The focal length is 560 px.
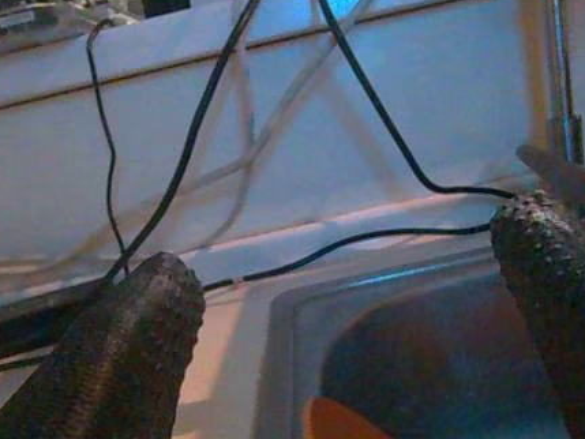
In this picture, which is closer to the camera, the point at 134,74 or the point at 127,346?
the point at 127,346

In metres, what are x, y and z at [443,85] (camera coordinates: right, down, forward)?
(0.133, -0.117, 0.480)

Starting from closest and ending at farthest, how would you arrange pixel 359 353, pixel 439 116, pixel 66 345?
pixel 66 345
pixel 359 353
pixel 439 116

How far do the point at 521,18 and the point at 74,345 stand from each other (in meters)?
0.486

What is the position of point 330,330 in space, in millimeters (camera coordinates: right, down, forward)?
(28, 81, 394)

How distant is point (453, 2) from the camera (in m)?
0.461

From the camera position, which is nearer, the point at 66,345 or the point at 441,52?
the point at 66,345

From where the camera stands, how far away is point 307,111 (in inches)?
19.35

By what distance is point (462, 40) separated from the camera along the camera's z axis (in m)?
0.470

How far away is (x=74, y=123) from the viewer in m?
0.485

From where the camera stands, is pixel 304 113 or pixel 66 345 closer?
pixel 66 345

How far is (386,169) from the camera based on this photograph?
0.505 m

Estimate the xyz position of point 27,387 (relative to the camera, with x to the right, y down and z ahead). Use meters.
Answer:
(-0.032, 0.021, 0.068)

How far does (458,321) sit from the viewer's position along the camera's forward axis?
428 mm

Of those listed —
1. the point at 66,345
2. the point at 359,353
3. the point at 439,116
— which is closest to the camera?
the point at 66,345

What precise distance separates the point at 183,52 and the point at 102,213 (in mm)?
159

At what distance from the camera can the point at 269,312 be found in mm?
443

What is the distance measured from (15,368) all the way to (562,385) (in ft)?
1.495

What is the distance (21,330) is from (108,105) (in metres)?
0.205

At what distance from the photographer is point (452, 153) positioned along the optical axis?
19.56 inches

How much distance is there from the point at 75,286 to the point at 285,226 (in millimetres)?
199

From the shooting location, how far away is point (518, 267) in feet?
0.295

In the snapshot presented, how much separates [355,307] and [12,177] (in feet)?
1.057
